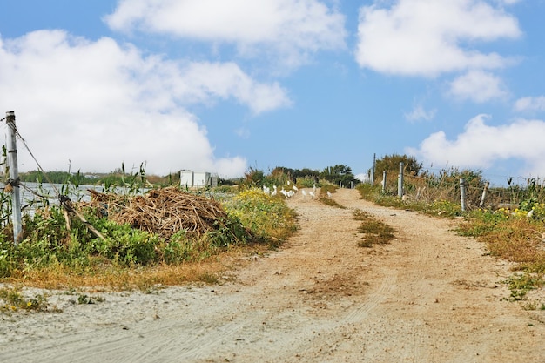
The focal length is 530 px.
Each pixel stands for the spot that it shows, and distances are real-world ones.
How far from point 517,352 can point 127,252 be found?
5.71m

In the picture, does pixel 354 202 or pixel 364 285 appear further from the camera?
pixel 354 202

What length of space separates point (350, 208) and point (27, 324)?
1552cm

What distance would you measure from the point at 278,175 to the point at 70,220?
94.9 ft

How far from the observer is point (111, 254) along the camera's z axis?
823 centimetres

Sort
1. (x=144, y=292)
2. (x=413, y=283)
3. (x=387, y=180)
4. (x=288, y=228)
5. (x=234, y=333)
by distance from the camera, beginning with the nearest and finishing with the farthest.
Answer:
(x=234, y=333) → (x=144, y=292) → (x=413, y=283) → (x=288, y=228) → (x=387, y=180)

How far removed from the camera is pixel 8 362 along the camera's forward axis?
4117 mm

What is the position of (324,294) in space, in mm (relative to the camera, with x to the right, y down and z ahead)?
(658, 1437, 6758)

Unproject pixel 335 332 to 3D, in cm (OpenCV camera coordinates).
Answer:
(60, 145, 510)

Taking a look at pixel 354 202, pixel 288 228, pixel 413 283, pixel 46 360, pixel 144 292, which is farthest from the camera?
pixel 354 202

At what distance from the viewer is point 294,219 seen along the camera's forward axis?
15312mm

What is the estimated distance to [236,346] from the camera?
4.61m

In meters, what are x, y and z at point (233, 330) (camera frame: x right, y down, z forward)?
(-0.37, 1.42, 5.07)

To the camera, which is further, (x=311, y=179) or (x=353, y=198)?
(x=311, y=179)

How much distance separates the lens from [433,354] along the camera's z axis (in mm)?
4562

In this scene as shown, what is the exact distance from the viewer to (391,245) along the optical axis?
11125 mm

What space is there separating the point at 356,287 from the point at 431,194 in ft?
51.0

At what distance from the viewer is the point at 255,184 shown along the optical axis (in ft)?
102

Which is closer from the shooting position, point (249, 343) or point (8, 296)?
point (249, 343)

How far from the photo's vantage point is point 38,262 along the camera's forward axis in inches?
295

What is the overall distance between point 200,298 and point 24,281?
2299mm

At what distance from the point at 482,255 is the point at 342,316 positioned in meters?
5.39

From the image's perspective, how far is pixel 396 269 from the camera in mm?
8773
